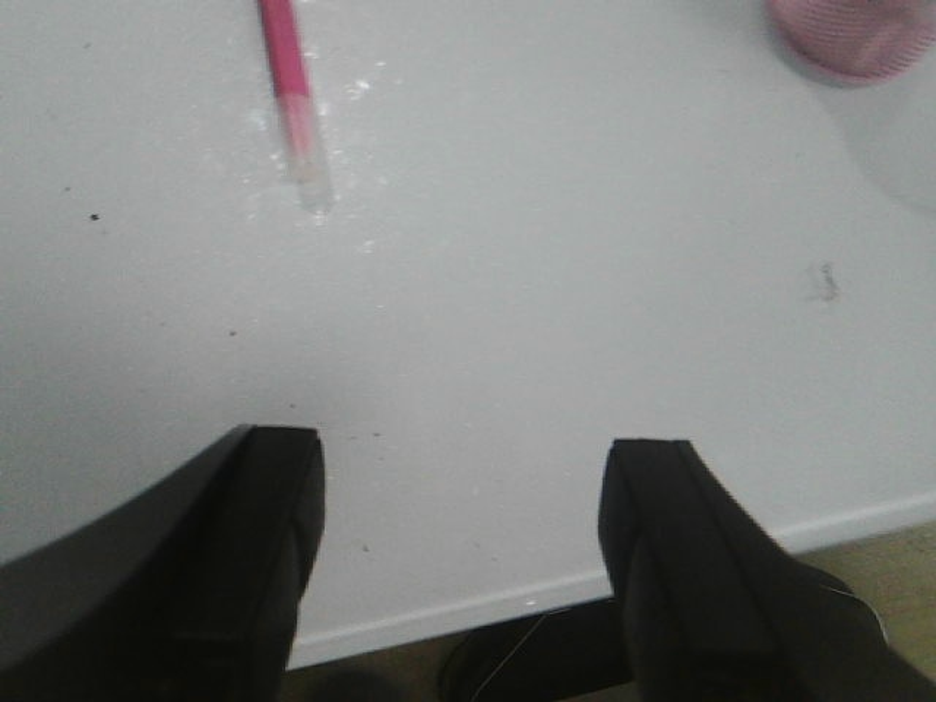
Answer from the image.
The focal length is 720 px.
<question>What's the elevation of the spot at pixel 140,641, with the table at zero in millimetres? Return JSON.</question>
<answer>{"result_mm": 213}</answer>
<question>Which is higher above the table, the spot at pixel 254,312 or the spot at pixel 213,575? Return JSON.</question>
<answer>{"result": "spot at pixel 213,575"}</answer>
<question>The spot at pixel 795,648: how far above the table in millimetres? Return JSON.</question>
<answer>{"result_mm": 218}</answer>
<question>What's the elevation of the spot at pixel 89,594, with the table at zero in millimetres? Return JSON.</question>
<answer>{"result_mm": 218}</answer>
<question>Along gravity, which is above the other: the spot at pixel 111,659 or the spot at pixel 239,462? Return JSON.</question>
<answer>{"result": "spot at pixel 111,659"}</answer>
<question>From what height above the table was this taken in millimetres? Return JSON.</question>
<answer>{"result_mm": 295}</answer>
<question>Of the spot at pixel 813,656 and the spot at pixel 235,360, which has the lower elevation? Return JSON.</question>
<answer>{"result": "spot at pixel 235,360"}</answer>
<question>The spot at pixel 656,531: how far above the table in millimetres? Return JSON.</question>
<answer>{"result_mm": 200}</answer>
